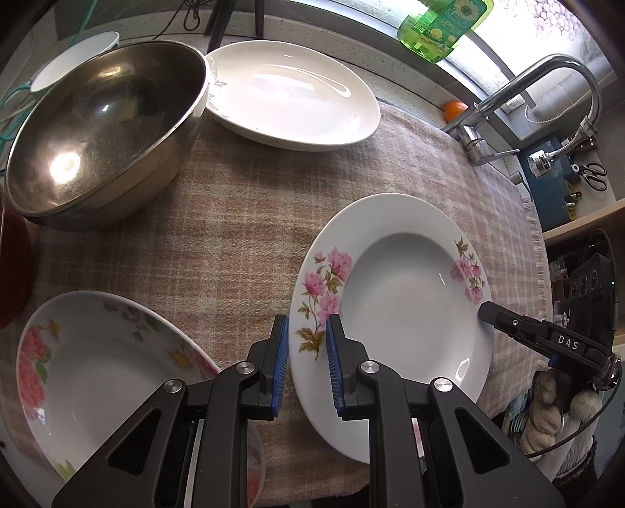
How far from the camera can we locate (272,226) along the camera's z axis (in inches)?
6.41

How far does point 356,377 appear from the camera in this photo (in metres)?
0.076

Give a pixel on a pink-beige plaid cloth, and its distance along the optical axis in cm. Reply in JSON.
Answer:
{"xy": [234, 219], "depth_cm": 15.6}

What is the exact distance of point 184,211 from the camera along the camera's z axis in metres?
0.145

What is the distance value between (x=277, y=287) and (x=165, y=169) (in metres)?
0.101

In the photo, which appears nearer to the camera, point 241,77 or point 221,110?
point 221,110

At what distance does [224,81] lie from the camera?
0.580 ft

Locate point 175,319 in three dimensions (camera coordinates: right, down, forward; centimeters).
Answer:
(-8.3, 3.8, 13.0)

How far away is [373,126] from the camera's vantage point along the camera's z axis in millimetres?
187

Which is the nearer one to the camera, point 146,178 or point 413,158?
point 146,178

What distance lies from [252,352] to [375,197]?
4.96 inches

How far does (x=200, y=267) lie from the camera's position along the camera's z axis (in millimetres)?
143

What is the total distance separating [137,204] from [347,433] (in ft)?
0.574

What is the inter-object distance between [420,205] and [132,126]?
0.224 meters

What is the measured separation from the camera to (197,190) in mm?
151

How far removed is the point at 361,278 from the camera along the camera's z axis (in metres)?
0.154

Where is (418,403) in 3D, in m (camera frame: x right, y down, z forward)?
(0.036, 0.047, 0.062)

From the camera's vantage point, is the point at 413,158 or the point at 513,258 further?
the point at 513,258
